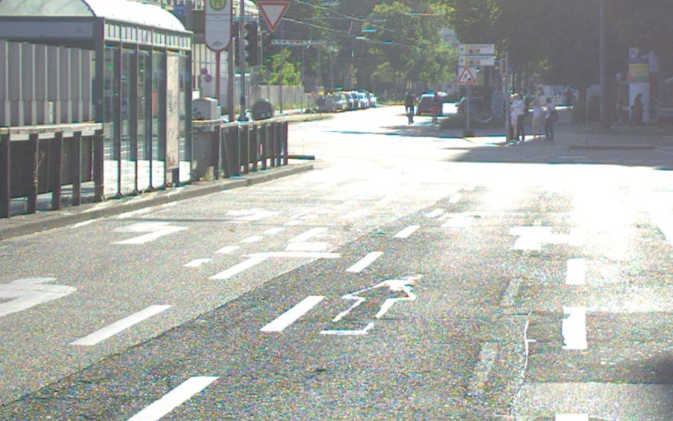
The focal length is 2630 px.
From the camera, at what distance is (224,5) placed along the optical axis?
49.3 metres

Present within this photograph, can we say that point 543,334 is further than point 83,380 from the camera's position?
Yes

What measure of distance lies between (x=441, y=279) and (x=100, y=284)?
9.85 ft

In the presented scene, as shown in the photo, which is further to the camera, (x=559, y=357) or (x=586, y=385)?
(x=559, y=357)

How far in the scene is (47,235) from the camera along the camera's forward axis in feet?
94.8

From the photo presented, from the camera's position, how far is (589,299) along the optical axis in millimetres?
20654

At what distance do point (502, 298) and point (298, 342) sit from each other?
160 inches

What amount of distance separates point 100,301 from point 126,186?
16142 millimetres

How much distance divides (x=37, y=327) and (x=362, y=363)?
316cm

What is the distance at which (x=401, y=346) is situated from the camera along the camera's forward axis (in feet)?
54.6

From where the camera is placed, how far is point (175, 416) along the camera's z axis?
42.0 feet

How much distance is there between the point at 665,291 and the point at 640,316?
2494 millimetres

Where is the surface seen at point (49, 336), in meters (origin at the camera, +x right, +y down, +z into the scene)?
(-1.88, 0.82, 17.37)

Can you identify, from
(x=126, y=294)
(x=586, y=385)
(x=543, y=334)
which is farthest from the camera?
(x=126, y=294)

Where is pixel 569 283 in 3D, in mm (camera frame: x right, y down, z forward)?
(1997, 621, 22510)

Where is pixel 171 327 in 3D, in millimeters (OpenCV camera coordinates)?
(-1123, 787, 17973)

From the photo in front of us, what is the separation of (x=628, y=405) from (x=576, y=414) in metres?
0.42

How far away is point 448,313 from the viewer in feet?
63.5

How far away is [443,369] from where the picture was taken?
1517cm

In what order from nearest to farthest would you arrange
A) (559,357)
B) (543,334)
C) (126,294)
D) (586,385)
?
1. (586,385)
2. (559,357)
3. (543,334)
4. (126,294)

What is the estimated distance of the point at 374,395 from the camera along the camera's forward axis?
13827 mm

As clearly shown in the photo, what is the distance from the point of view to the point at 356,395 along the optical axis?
1385 cm

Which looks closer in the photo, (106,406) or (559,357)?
(106,406)
